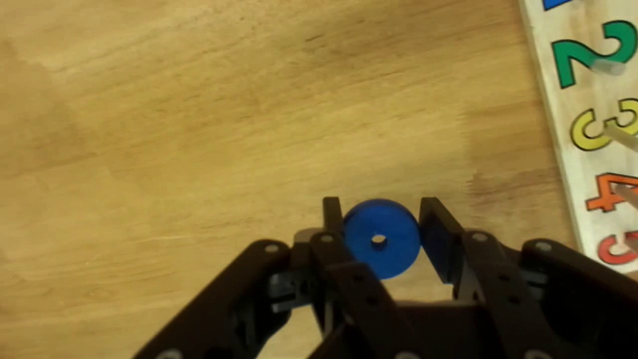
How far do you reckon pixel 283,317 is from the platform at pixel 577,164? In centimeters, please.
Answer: ~22 centimetres
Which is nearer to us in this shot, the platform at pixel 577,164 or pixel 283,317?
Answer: Pixel 283,317 is nearer the lens.
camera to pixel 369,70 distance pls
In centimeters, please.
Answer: 24 centimetres.
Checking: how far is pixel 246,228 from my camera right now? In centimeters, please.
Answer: Pixel 246,228 sits about 30 centimetres away.
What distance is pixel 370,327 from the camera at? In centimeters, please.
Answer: 8 centimetres from the camera.
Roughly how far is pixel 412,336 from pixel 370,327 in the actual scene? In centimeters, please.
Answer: roughly 1 centimetre
